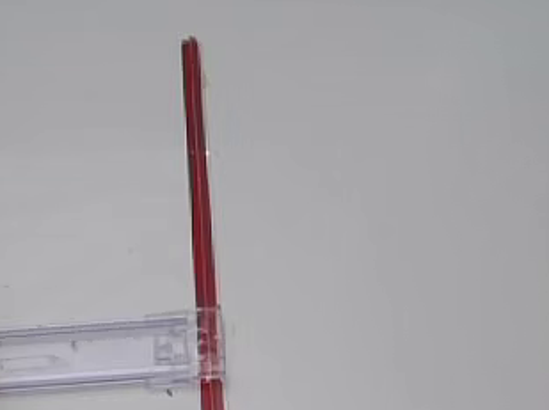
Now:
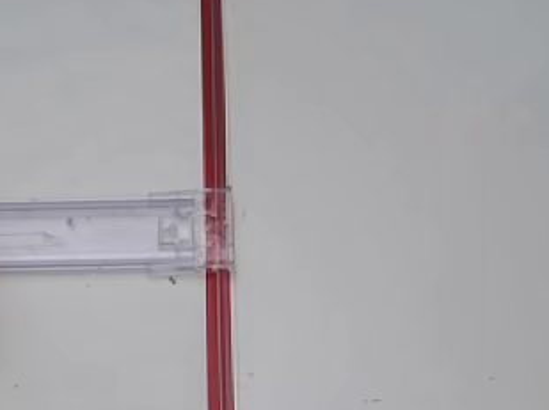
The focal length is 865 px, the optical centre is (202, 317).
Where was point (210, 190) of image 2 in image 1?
[201, 309]
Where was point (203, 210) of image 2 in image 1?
[195, 327]
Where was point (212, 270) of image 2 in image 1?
[205, 381]
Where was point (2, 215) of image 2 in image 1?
[12, 341]
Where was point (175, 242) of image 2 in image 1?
[170, 357]
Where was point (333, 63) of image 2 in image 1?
[307, 195]
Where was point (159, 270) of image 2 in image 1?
[156, 383]
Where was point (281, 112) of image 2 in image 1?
[263, 239]
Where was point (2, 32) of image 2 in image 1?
[12, 185]
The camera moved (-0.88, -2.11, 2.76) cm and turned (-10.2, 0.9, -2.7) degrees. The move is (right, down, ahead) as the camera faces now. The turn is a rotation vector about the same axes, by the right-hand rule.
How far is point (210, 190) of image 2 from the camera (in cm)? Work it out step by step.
Same point in image 1: (201, 309)
Lens distortion: small
With the camera's turn undone = (201, 309) rotated by (10.2, -0.9, 2.7) degrees = (191, 153)
Shift in y = 153 - 190 = -37 px
Pixels from centre = 153 - 317 = -164 px
Depth = (focal length * move down - pixels from centre * move ahead) / shift = (865 * (-2.11) - (-164) * 2.76) / (-37) = (-1825.15 - (-452.64)) / (-37) = -1372.51 / (-37) = 37.1 cm
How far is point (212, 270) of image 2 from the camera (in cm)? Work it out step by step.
Same point in image 1: (205, 381)
Lens distortion: small
With the camera's turn undone = (205, 381) rotated by (10.2, -0.9, 2.7) degrees = (192, 226)
Shift in y = 226 - 270 = -44 px
Pixels from centre = 226 - 317 = -91 px
Depth = (focal length * move down - pixels from centre * move ahead) / shift = (865 * (-2.11) - (-91) * 2.76) / (-44) = (-1825.15 - (-251.16)) / (-44) = -1573.99 / (-44) = 35.8 cm
